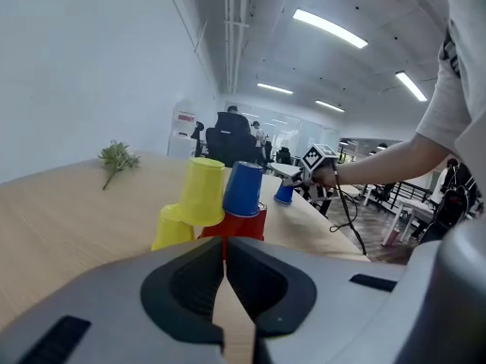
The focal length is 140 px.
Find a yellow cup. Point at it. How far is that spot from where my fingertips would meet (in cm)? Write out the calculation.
Where the fingertips would meet: at (236, 232), depth ~ 11.0 cm
Yellow cup: at (201, 204), depth ~ 16.5 cm
Forward = object depth - fingertip depth = 16.5 - 11.0 = 5.5 cm
Right of the fingertips ~ -3.8 cm
Down from the fingertips ~ -0.8 cm
Straight-line distance = sqrt(forward**2 + right**2 + down**2) = sqrt(5.5**2 + (-3.8)**2 + (-0.8)**2) = 6.7 cm
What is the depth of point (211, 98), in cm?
368.1
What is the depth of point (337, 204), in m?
2.96
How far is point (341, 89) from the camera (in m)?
4.08
